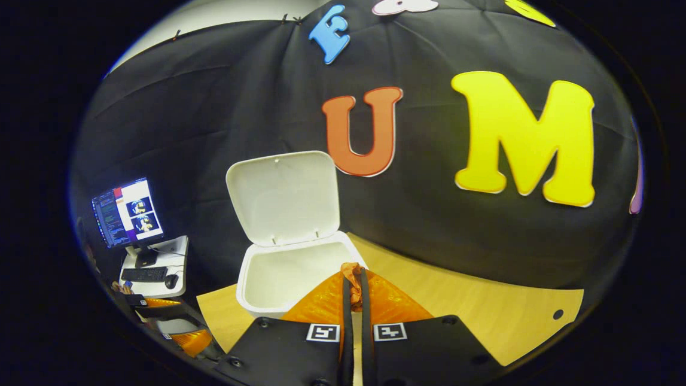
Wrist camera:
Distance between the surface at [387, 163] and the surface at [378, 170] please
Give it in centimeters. roughly 4.0 centimetres
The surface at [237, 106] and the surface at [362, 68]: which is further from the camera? the surface at [237, 106]
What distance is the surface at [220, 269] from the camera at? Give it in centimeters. Around 96.7 centimetres.
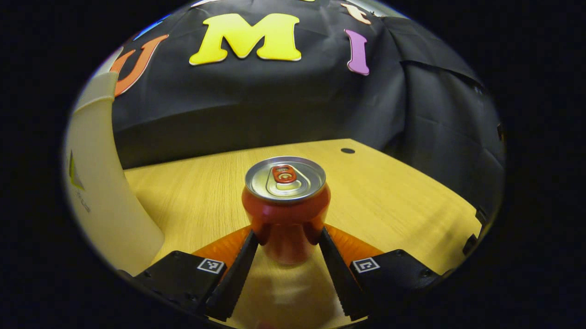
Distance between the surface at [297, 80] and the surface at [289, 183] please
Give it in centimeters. roughly 46.3 centimetres
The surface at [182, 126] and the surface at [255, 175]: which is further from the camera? the surface at [182, 126]
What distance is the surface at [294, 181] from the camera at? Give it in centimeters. Around 8.8 centimetres.
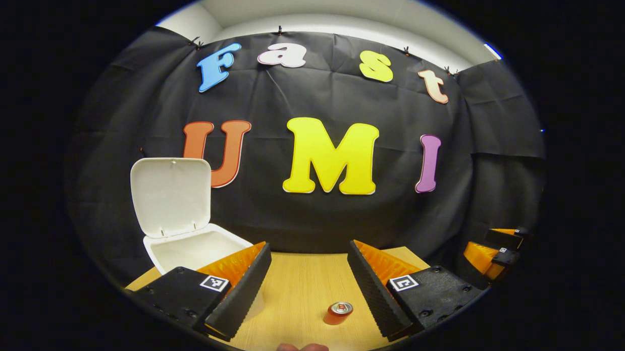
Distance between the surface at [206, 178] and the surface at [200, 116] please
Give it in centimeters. roughly 42.7 centimetres
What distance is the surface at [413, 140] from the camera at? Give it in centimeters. Around 59.5 centimetres.
